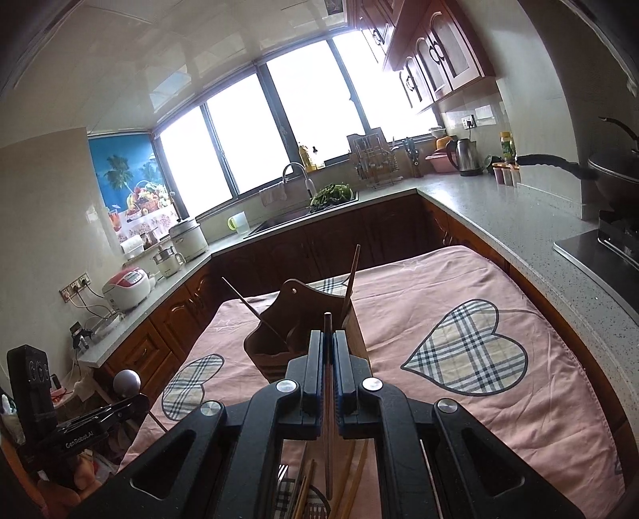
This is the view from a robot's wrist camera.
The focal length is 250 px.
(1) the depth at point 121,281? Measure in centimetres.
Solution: 104.1 centimetres
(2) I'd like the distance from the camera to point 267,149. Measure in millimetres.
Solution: 1978 millimetres
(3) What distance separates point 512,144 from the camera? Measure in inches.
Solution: 31.2 inches
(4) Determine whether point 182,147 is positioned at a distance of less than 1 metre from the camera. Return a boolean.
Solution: false
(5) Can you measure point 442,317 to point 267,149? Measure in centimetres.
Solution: 210.1 centimetres
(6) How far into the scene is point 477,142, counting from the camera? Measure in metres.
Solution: 1.203 metres
